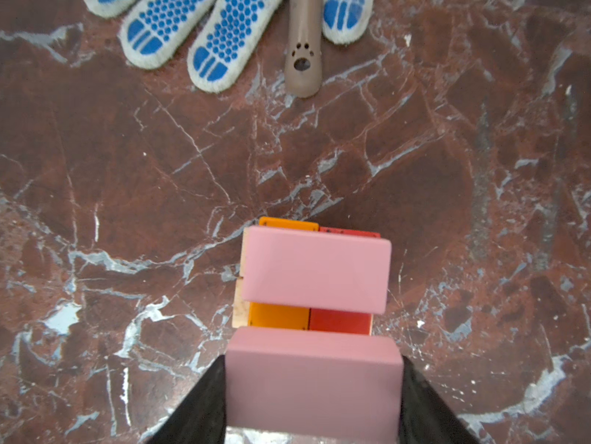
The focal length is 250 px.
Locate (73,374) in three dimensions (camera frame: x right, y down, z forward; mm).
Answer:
(-129, 83, 152)

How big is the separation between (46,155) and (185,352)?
5.23 inches

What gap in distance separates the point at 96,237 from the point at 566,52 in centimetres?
29.8

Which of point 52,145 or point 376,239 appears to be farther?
point 52,145

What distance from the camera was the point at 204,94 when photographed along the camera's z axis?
14.9 centimetres

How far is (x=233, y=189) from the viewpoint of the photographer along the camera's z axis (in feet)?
0.488

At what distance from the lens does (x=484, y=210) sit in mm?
145

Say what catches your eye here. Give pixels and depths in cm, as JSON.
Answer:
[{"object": "pink wood block", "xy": [314, 380], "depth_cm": 8.3}, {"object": "orange block", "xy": [279, 315], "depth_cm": 11.9}, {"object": "red block", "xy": [340, 321], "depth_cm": 11.8}]

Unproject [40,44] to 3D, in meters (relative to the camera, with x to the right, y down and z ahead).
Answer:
(-0.145, -0.095, 0.151)

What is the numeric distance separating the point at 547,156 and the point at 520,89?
1.63 inches

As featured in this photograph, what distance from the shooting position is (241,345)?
8.7cm

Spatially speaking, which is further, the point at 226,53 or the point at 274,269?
the point at 226,53

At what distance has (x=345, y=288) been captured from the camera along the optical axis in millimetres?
103

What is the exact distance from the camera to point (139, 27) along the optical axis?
14.4 centimetres

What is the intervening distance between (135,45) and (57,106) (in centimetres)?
5.7

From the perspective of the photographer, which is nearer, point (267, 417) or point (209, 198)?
point (267, 417)

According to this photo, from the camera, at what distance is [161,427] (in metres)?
0.065

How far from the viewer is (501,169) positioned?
0.145m
